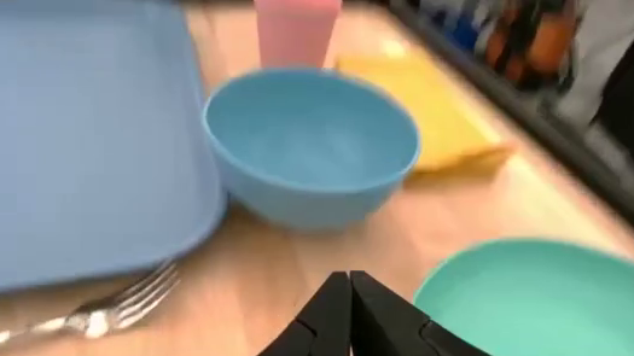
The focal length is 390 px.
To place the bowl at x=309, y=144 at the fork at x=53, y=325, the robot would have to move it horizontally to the left in the image.
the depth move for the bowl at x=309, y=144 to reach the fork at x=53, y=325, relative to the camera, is closer
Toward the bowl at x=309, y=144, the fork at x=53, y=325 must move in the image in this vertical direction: up.
